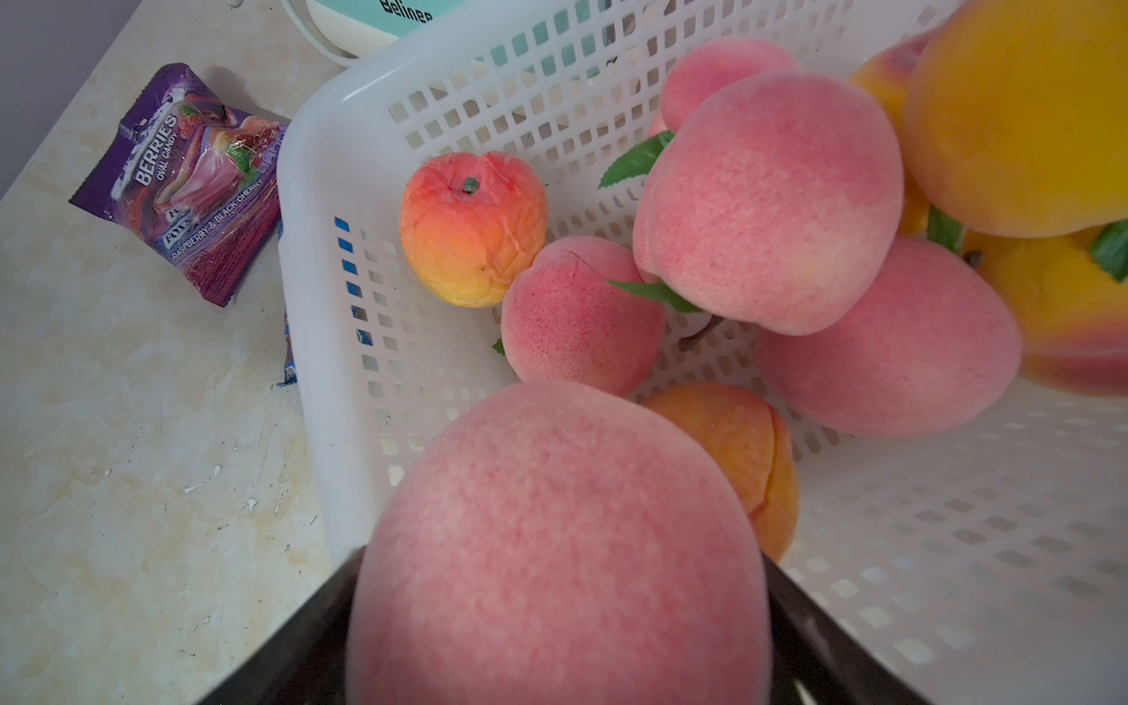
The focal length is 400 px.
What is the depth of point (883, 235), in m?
0.12
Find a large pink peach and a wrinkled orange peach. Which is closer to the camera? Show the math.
Large pink peach: pixel (476, 608), depth: about 5.6 cm
Wrinkled orange peach: pixel (476, 201), depth: about 17.3 cm
Compare the depths: 5.6 < 17.3
Closer to the camera: large pink peach
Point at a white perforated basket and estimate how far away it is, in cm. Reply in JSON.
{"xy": [961, 547], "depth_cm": 13.5}
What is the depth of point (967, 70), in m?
0.11
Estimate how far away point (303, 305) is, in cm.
14.6
